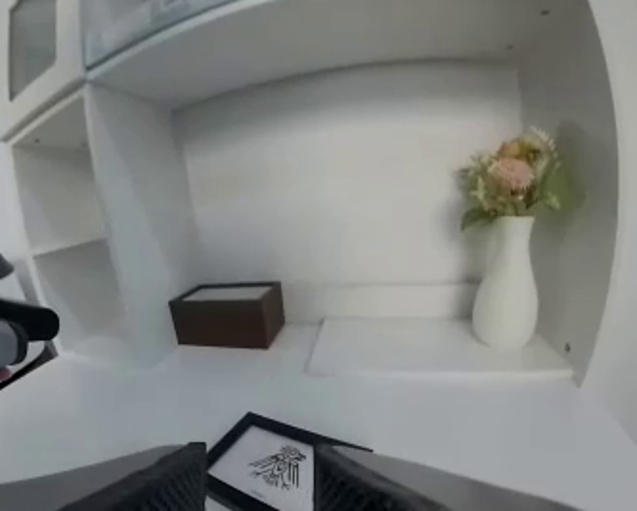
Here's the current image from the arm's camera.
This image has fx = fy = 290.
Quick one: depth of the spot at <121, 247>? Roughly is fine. About 0.41 metres.
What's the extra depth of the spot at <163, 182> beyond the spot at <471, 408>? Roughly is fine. About 0.22 metres.
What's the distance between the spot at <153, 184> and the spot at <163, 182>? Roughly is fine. About 0.03 metres.
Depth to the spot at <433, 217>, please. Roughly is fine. About 0.55 metres.
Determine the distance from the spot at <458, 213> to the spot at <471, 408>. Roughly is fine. About 0.36 metres.
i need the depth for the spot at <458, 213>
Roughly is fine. About 0.54 metres.
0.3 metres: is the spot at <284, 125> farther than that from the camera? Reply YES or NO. YES.
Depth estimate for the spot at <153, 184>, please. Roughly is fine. About 0.50 metres.
